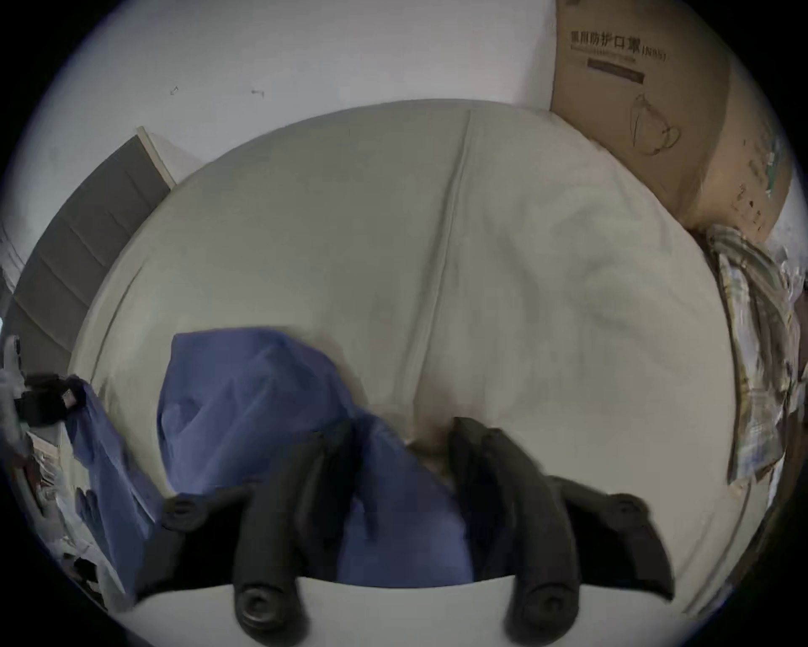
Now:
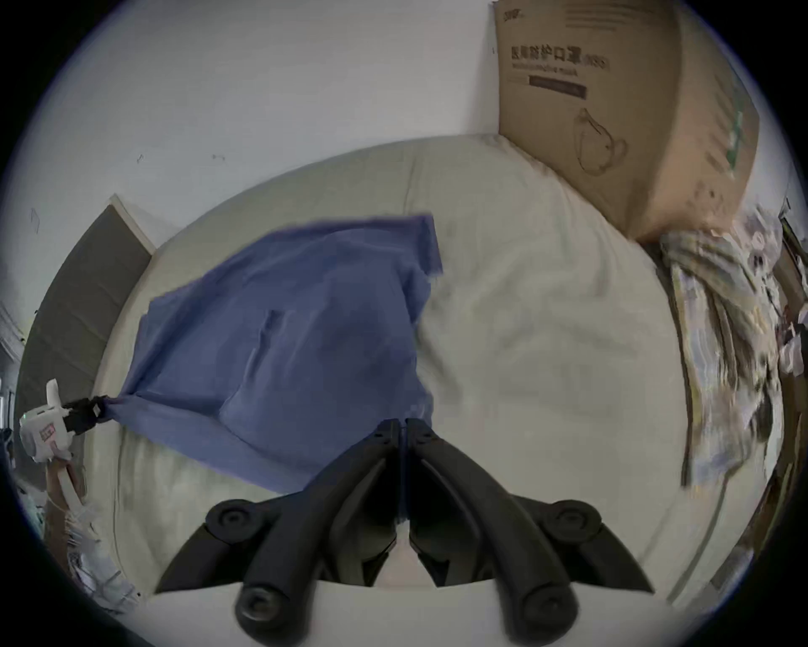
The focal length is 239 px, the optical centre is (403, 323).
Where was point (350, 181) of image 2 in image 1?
[400, 118]
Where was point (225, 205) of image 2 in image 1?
[255, 140]
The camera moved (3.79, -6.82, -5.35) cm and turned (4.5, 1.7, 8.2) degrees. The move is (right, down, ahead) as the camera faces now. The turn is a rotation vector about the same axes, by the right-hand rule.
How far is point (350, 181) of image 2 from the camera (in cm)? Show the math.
Same point in image 1: (400, 118)
Lens distortion: too large to triangulate
Estimated depth ~ 44.0 cm
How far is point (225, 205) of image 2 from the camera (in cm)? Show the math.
Same point in image 1: (255, 140)
Lens distortion: too large to triangulate
Estimated depth ~ 59.0 cm
